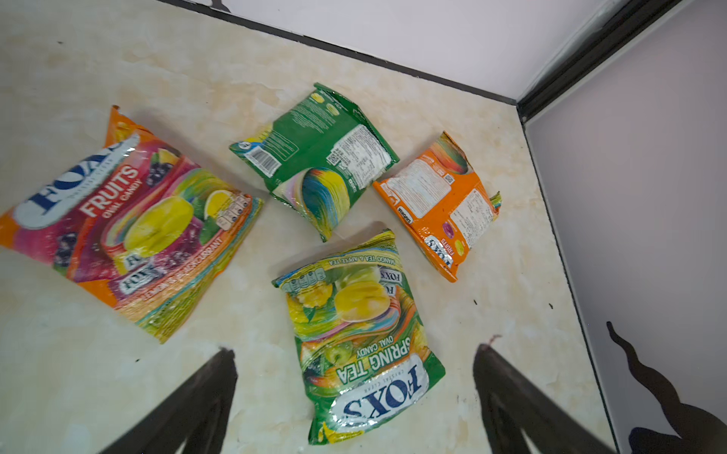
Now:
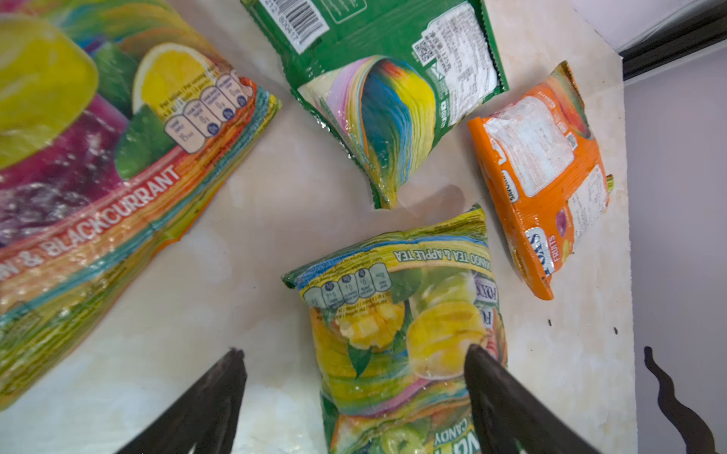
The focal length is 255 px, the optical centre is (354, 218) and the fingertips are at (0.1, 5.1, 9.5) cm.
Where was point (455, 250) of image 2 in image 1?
[366, 255]
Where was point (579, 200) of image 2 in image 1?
[460, 213]
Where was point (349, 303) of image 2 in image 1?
[303, 287]
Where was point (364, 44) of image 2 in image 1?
[300, 165]
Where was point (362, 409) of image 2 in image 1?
[312, 337]
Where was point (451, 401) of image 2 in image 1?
[365, 333]
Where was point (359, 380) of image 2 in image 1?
[310, 323]
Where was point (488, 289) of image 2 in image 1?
[391, 274]
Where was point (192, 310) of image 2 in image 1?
[231, 304]
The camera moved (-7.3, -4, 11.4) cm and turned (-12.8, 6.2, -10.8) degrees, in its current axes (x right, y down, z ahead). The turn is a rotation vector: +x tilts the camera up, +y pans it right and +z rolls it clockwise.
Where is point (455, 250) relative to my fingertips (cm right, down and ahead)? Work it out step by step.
In image 1: (366, 255)
Lens distortion: small
Corrected for the turn = (366, 255) rotated by (12.8, -6.2, 10.8) degrees = (337, 197)
Disparity in x = 337 - 455 = -118 px
Pixels from centre = 337 - 354 = -17 px
Depth = (focal length * move right - pixels from centre * move ahead) / disparity = (255 * (-7.3) - (-17) * 11.4) / (-118) = (-1861.5 - (-193.8)) / (-118) = -1667.7 / (-118) = 14.1 cm
Right of the camera ~ 5.7 cm
Down from the camera ~ 1.6 cm
From the fingertips = (right, down, depth) - fingertips = (5.7, 1.6, 14.1) - (0.1, 5.1, 9.5) = (5.6, -3.5, 4.6) cm
Between the fingers? no
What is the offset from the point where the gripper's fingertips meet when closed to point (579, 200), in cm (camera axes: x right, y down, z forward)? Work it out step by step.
In image 1: (460, 213)
Lens distortion: small
Corrected for the turn = (460, 213) rotated by (12.8, -6.2, 10.8) degrees = (435, 174)
Disparity in x = 435 - 579 = -144 px
Pixels from centre = 435 - 354 = 81 px
Depth = (focal length * move right - pixels from centre * move ahead) / disparity = (255 * (-7.3) - 81 * 11.4) / (-144) = (-1861.5 - 923.4) / (-144) = -2784.9 / (-144) = 19.3 cm
Right of the camera = (x - centre x) * depth / focal length = (579 - 354) * 19.3 / 255 = 17.0 cm
Down from the camera = (y - centre y) * depth / focal length = (200 - 218) * 19.3 / 255 = -1.4 cm
From the fingertips = (right, down, depth) - fingertips = (17.0, -1.4, 19.3) - (0.1, 5.1, 9.5) = (16.9, -6.5, 9.8) cm
Between the fingers? no
